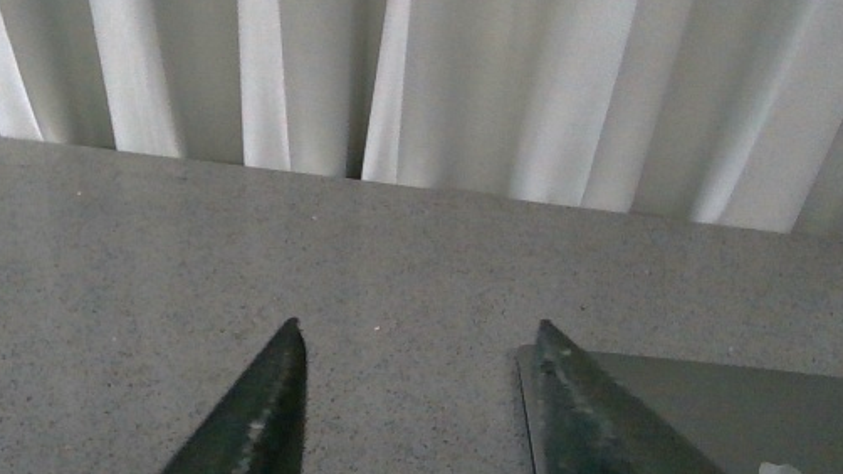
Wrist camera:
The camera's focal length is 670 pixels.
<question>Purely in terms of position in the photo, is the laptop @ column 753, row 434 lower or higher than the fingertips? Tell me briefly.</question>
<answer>The laptop @ column 753, row 434 is lower in the photo.</answer>
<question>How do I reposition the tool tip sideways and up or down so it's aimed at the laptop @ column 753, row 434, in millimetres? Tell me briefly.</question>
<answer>About 255 millimetres right and 278 millimetres down.</answer>
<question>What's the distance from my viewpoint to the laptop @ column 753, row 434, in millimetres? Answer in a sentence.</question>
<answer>It's about 433 millimetres away.</answer>
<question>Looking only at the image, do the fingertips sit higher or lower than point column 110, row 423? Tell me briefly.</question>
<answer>The fingertips are higher in the image.</answer>
